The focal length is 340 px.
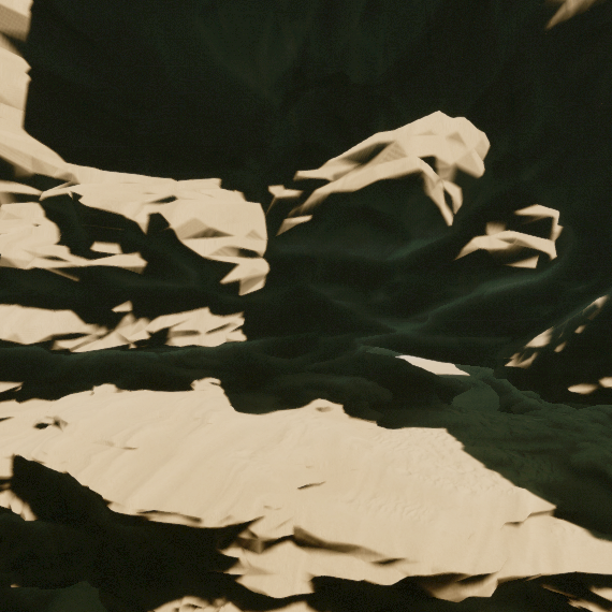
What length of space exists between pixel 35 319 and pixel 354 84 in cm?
1448

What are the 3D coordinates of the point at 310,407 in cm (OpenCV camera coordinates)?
(19, 414, 1424)

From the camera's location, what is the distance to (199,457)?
1047cm

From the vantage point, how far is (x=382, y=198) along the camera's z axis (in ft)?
33.8

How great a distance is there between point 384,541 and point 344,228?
9.06 m

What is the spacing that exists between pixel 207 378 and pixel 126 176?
8288mm

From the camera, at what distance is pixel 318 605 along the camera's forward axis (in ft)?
30.5

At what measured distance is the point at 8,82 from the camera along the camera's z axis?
11878 millimetres

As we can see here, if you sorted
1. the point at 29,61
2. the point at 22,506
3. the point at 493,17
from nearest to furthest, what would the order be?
the point at 493,17 < the point at 22,506 < the point at 29,61

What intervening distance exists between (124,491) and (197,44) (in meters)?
17.0

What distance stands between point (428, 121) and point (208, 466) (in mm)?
11928

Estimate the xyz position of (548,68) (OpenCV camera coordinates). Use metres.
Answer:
(7.36, -7.25, 10.20)

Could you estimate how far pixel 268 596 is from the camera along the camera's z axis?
921 centimetres

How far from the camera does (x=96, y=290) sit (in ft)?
41.1

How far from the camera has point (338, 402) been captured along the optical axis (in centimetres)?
1490

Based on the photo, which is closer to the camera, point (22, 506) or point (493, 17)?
point (493, 17)

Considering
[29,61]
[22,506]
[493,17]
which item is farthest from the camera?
[29,61]

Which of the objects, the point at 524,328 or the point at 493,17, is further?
the point at 524,328

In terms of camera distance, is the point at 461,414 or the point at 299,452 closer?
the point at 299,452

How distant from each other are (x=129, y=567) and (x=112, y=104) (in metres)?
17.4

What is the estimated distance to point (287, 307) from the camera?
15.1 m

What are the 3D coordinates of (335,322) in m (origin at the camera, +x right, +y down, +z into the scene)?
(1.38, 0.76, 16.15)

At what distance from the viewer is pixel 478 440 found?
13.2m
